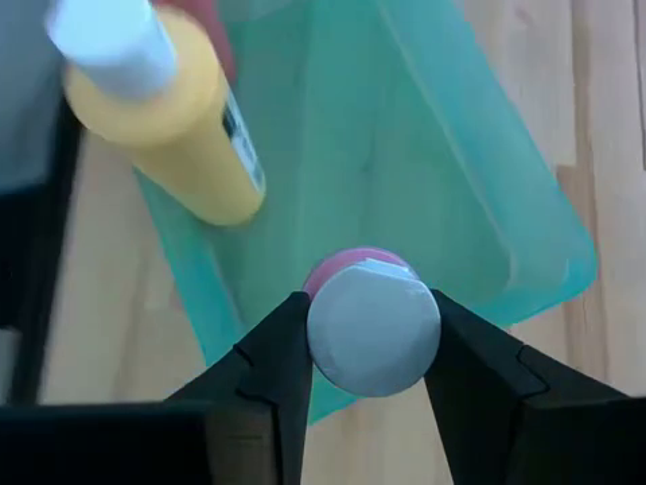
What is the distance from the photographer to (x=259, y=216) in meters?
0.274

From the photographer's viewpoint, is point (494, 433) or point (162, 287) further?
point (162, 287)

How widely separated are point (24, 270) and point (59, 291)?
0.084 ft

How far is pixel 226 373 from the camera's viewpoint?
66 mm

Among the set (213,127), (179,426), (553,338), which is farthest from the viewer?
(553,338)

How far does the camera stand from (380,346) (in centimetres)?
8.7

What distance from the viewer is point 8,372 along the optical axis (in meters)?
0.260

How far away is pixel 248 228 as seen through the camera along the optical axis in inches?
10.75

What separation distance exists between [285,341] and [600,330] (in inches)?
10.02

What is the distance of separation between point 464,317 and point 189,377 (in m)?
0.211

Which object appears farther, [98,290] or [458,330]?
[98,290]

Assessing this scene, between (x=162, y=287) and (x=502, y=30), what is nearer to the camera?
(x=162, y=287)

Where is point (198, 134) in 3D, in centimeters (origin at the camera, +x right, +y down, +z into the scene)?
(-4.6, -4.0, 16.2)

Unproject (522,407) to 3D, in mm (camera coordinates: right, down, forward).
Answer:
(27, 22, 58)

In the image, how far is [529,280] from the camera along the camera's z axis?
0.265 meters

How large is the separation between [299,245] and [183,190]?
0.089m

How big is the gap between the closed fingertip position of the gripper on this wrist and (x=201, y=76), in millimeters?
96

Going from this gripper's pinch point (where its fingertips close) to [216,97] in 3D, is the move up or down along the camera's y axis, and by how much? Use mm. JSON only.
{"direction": "up", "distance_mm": 69}

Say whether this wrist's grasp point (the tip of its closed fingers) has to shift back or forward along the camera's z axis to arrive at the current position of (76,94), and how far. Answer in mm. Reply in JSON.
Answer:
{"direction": "forward", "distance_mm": 36}

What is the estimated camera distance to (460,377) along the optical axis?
78mm

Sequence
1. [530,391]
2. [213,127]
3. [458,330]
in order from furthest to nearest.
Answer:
[213,127], [458,330], [530,391]

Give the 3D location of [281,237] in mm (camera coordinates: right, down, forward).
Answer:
(-25, -3, 272)

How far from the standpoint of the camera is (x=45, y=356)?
10.25 inches

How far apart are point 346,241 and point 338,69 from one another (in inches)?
4.57

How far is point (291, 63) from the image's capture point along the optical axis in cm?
29.1

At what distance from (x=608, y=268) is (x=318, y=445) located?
0.206 m

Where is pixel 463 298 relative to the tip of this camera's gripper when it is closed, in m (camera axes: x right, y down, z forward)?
(0.072, 0.016, 0.155)
